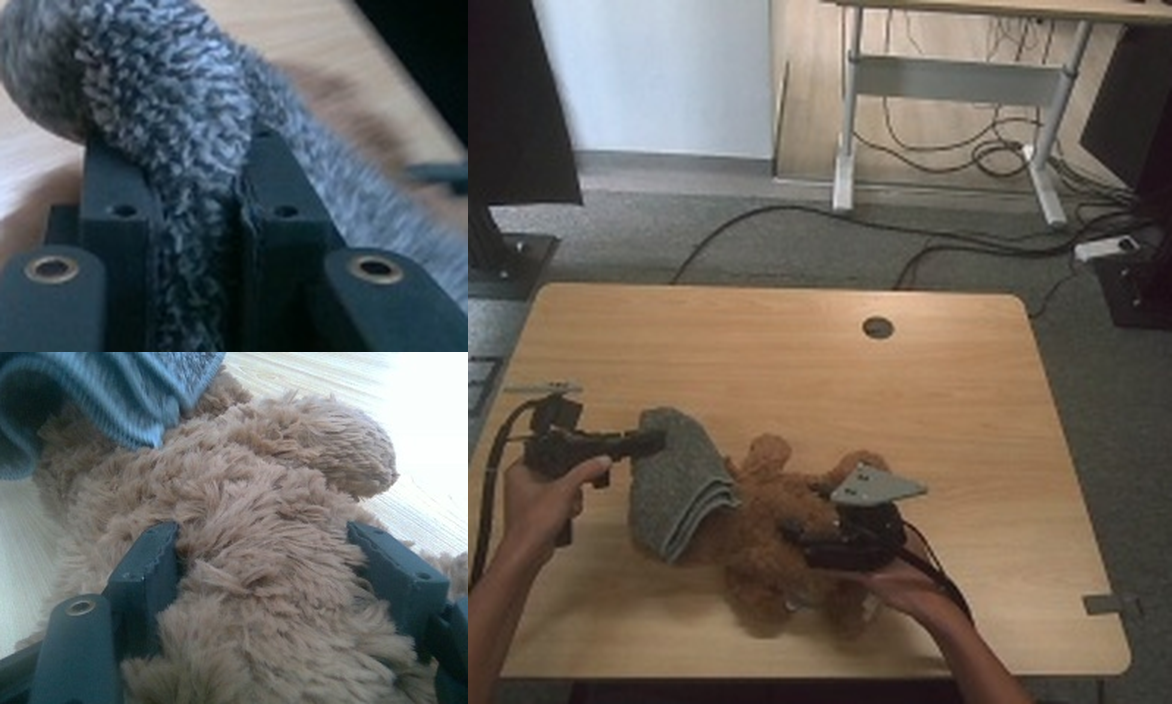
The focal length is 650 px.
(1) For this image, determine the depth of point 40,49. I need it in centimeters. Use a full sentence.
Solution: As far as I can tell, point 40,49 is 10 cm from the camera.
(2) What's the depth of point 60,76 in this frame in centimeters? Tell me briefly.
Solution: Point 60,76 has a depth from the camera of 10 cm.
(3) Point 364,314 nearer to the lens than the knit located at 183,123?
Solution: yes
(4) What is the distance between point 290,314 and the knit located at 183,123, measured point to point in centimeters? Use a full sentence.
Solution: From point 290,314 to the knit located at 183,123 it is 3 cm.
